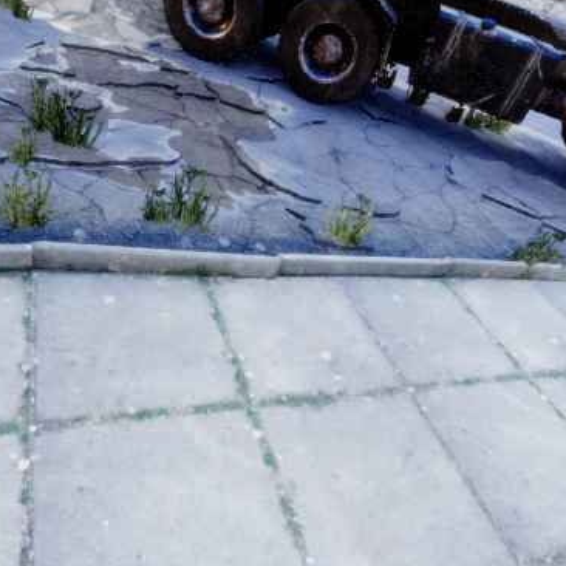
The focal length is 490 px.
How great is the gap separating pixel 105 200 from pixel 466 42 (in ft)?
14.3

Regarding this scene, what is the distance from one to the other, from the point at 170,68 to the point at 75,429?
4829 mm

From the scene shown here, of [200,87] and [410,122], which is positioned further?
[410,122]

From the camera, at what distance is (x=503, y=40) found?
5.45 meters

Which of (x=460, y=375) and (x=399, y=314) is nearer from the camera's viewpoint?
(x=460, y=375)

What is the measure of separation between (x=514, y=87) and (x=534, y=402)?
3.96 meters

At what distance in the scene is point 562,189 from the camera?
261 inches

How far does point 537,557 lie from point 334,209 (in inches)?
115

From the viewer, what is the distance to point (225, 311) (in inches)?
116

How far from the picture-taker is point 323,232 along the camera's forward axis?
149 inches

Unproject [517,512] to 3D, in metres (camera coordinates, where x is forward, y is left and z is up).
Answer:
(2.48, -1.13, -1.12)

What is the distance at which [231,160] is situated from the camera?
4.55 m

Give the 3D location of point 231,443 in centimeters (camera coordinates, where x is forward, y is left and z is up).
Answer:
(226, 24, -73)

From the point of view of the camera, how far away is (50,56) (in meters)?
5.06

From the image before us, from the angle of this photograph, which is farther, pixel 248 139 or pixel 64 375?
pixel 248 139

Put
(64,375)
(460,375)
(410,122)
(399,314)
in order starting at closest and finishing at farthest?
1. (64,375)
2. (460,375)
3. (399,314)
4. (410,122)

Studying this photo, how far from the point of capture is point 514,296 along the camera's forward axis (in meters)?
4.18

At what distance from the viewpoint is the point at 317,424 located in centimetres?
251

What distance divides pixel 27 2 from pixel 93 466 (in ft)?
21.2

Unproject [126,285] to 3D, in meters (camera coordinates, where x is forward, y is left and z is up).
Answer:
(2.84, 0.92, -0.01)

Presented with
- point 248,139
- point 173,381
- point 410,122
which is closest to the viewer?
point 173,381

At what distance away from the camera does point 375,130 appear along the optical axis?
6510 millimetres

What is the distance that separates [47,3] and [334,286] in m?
5.60
